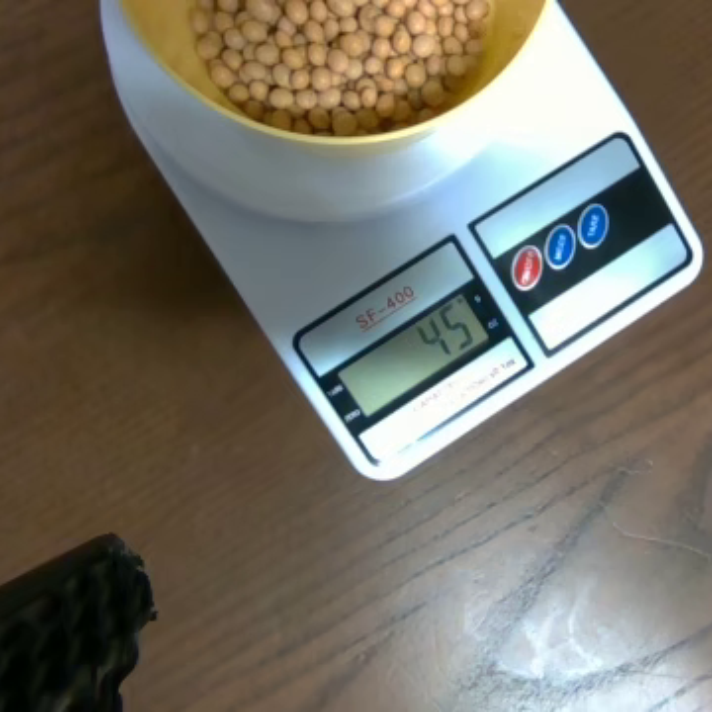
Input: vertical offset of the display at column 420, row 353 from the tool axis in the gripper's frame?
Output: down: 26 mm
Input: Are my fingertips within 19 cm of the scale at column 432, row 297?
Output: yep
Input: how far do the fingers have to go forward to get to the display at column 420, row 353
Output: 132 mm
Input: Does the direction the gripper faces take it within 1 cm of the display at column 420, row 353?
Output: nope
